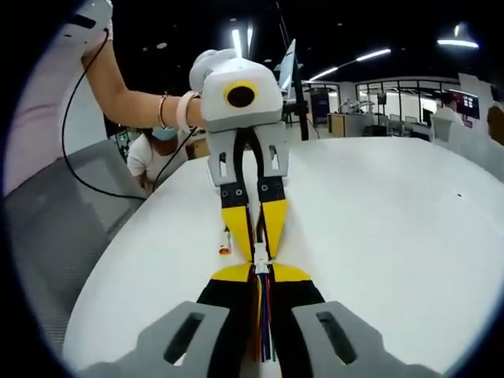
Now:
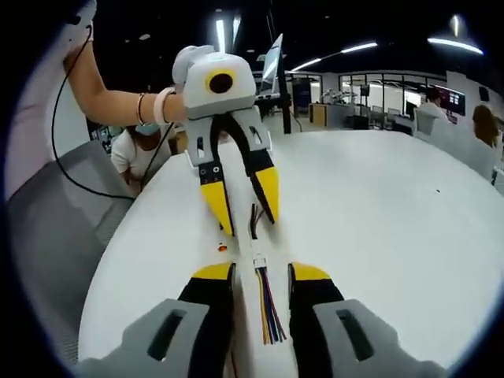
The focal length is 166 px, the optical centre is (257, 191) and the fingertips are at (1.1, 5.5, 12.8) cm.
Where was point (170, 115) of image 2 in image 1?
[193, 120]
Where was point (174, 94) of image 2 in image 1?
[198, 98]
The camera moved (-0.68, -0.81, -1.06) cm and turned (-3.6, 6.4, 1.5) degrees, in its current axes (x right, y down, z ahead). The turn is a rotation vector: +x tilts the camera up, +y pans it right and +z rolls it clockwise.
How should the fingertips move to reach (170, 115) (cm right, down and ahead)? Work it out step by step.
In image 1: (193, 120)
Lens distortion: too large to triangulate
Estimated depth: about 19.3 cm
Right of the camera: about -12.3 cm
Down from the camera: about -10.8 cm
Offset = (right, down, depth) - fingertips = (-12.3, -10.8, 19.3) - (1.1, 5.5, 12.8) = (-13.4, -16.3, 6.5) cm
Is that point where the fingertips would close? no
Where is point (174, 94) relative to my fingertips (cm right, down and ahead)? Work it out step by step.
In image 1: (198, 98)
Lens distortion: too large to triangulate
Estimated depth: about 19.0 cm
Right of the camera: about -12.2 cm
Down from the camera: about -14.4 cm
Offset = (right, down, depth) - fingertips = (-12.2, -14.4, 19.0) - (1.1, 5.5, 12.8) = (-13.3, -19.9, 6.2) cm
Is that point where the fingertips would close? no
